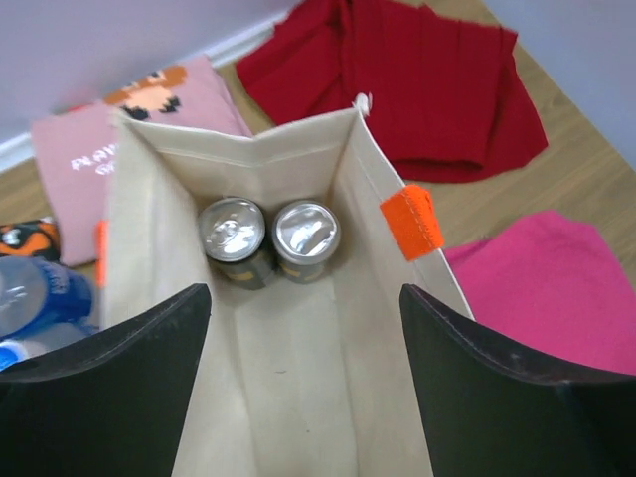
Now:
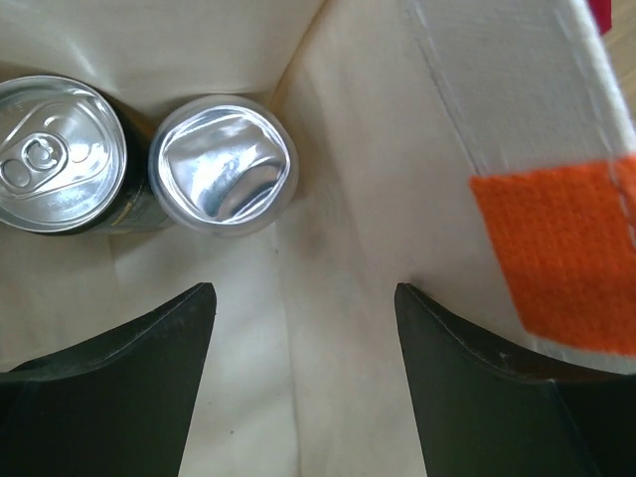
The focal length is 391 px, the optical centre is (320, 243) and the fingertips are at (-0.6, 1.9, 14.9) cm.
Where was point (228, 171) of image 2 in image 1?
[308, 231]
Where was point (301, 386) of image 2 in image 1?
[355, 394]
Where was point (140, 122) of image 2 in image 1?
[268, 216]
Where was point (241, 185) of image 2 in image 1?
[314, 237]
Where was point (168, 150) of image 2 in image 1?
[280, 224]
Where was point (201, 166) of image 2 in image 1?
[295, 230]
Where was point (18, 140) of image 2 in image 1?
[221, 223]
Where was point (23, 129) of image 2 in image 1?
[223, 218]
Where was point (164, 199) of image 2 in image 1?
[278, 246]
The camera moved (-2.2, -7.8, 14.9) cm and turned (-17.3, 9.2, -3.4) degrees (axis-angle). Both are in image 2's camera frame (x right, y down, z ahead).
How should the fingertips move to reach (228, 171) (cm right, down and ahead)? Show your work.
Same point in image 1: (308, 231)
Lens distortion: small
Without the rotation = (308, 231) rotated by (17.3, -9.2, 3.4) degrees = (246, 104)
Shift in y = 104 - 171 = -67 px
Pixels from centre = 104 - 243 = -139 px
Depth = (focal length * move down - pixels from centre * move ahead) / shift = (391 * (-7.8) - (-139) * 14.9) / (-67) = (-3049.8 - (-2071.1)) / (-67) = -978.7 / (-67) = 14.6 cm
Right of the camera = (x - centre x) * depth / focal length = (228 - 320) * 14.6 / 391 = -3.4 cm
Down from the camera = (y - centre y) * depth / focal length = (171 - 243) * 14.6 / 391 = -2.7 cm
Offset = (right, down, depth) - fingertips = (-3.4, -2.7, 14.6) - (-0.6, 1.9, 14.9) = (-2.8, -4.6, -0.3) cm
Between the fingers? no
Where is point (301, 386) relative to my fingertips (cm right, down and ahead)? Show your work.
Same point in image 1: (355, 394)
Lens distortion: small
Without the rotation = (355, 394) rotated by (17.3, -9.2, 3.4) degrees = (286, 269)
Shift in y = 269 - 386 = -117 px
Pixels from centre = 269 - 243 = 26 px
Depth = (focal length * move down - pixels from centre * move ahead) / shift = (391 * (-7.8) - 26 * 14.9) / (-117) = (-3049.8 - 387.4) / (-117) = -3437.2 / (-117) = 29.4 cm
Right of the camera = (x - centre x) * depth / focal length = (301 - 320) * 29.4 / 391 = -1.4 cm
Down from the camera = (y - centre y) * depth / focal length = (386 - 243) * 29.4 / 391 = 10.8 cm
Offset = (right, down, depth) - fingertips = (-1.4, 10.8, 29.4) - (-0.6, 1.9, 14.9) = (-0.8, 8.9, 14.5) cm
Between the fingers? no
